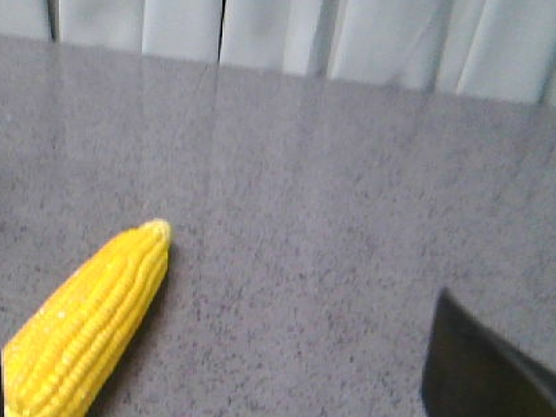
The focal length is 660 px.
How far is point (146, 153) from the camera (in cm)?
57.3
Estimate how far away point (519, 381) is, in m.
0.09
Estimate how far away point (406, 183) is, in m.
0.56
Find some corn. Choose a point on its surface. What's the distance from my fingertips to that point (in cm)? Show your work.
Where the fingertips would meet: pixel (213, 368), depth: about 11.7 cm
Corn: pixel (59, 360), depth: about 31.5 cm
Forward = object depth - fingertip depth = 31.5 - 11.7 = 19.8 cm
Right of the fingertips: about -6.8 cm
Down from the fingertips: about 5.0 cm
Total distance = sqrt(forward^2 + right^2 + down^2) = sqrt(19.8^2 + (-6.8)^2 + 5.0^2) = 21.5 cm
